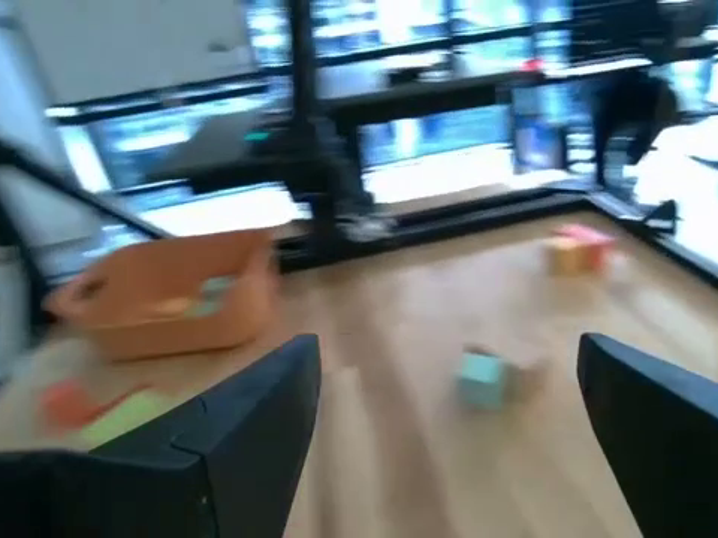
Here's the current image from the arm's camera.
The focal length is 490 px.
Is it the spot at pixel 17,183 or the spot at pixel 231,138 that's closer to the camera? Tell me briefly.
The spot at pixel 17,183 is in front.
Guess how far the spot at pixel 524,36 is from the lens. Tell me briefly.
It's roughly 2793 mm from the lens.
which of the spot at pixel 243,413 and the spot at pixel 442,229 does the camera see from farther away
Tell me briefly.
It would be the spot at pixel 442,229.
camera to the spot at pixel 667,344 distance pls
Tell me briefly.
It's about 397 mm away.
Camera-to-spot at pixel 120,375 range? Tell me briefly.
That's 510 mm.
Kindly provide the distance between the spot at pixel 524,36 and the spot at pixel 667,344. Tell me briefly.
Approximately 2890 mm.
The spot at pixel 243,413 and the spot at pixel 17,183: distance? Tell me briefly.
It's about 645 mm.
